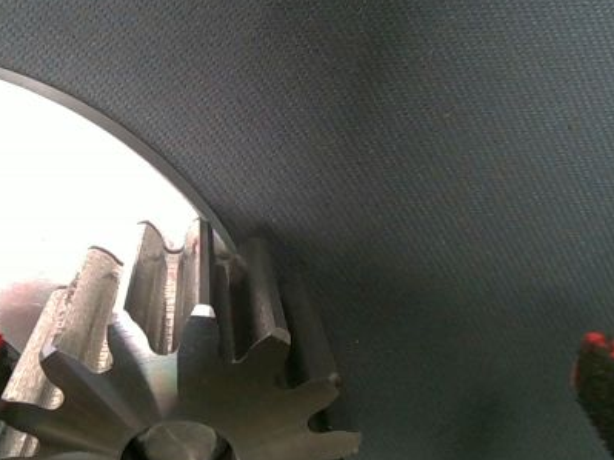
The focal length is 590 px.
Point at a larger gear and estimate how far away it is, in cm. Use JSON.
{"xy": [182, 454], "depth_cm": 8.6}
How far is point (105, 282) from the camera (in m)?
0.091
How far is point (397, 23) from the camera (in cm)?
10.0
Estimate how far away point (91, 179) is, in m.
0.097
